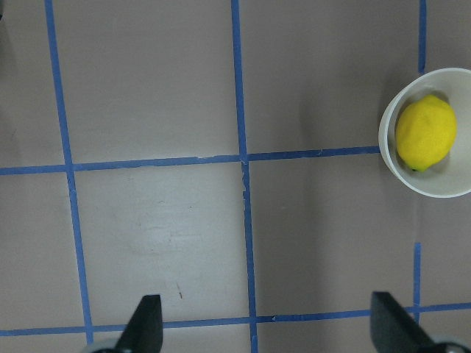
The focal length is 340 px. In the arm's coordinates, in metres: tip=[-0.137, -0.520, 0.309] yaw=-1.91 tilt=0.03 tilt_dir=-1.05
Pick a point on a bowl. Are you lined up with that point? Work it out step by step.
Bowl: at (447, 179)
Where the gripper would land: (244, 197)
Gap right in the picture ≈ 0.261 m
Gap up in the picture ≈ 0.022 m
Picture right, in the arm's axes = (cos(yaw), sin(yaw)) = (cos(-1.91), sin(-1.91)) = (-0.333, -0.943)
Picture up, in the arm's axes = (-sin(yaw), cos(yaw)) = (0.943, -0.333)
Move = gap right × picture right + gap up × picture up = 0.261 × (-0.333, -0.943) + 0.022 × (0.943, -0.333) = (-0.066, -0.253) m
Goal = tip + move = (-0.137, -0.520) + (-0.066, -0.253) = (-0.203, -0.773) m
Distance to move = √((-0.066)² + (-0.253)²) = 0.261 m
Lined up (within 0.02 m)? 0.261 ≥ 0.02, so no
